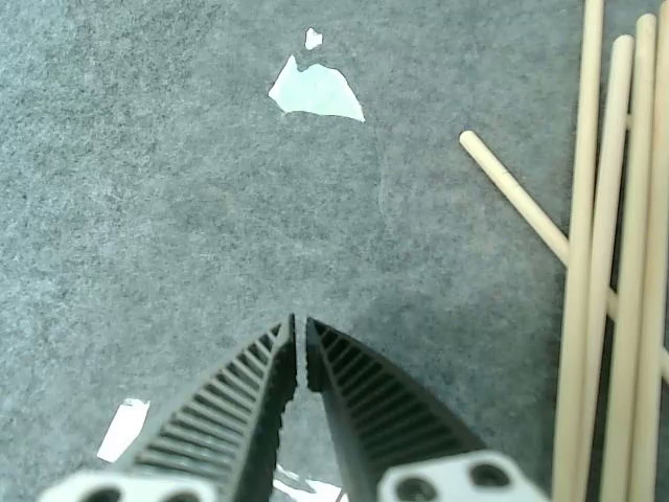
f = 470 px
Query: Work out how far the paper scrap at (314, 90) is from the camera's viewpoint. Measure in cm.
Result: 18 cm.
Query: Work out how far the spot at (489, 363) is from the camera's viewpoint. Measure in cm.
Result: 15 cm.
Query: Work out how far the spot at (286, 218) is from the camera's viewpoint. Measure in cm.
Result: 17 cm.
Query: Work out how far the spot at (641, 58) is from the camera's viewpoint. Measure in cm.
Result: 15 cm.
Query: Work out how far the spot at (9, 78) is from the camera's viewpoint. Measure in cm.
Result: 22 cm.
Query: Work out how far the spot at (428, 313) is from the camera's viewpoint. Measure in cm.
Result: 15 cm.
